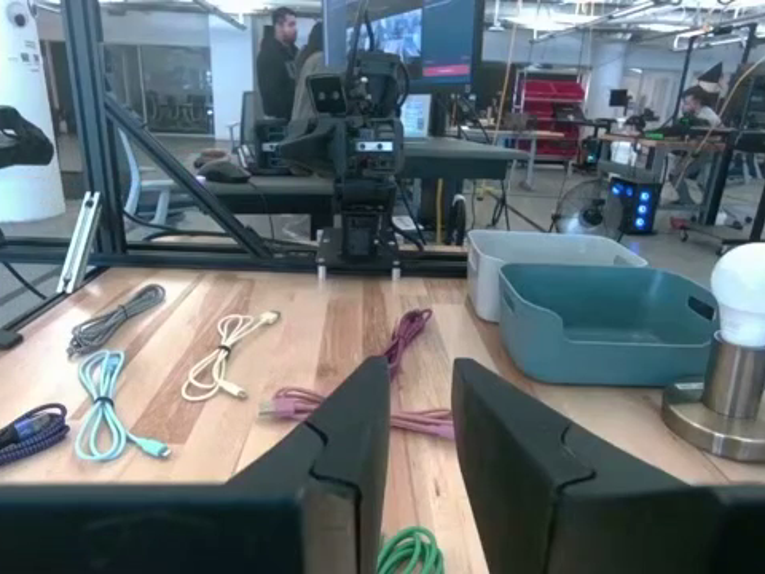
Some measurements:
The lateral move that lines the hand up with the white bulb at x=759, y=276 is 26.5 centimeters to the right.
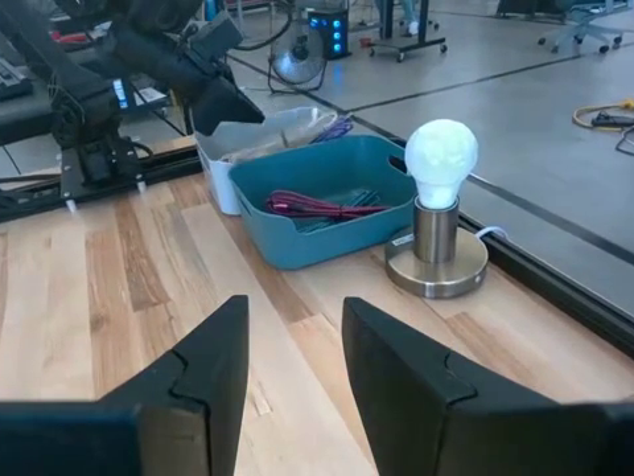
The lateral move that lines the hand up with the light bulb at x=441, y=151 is 14.1 centimeters to the right.
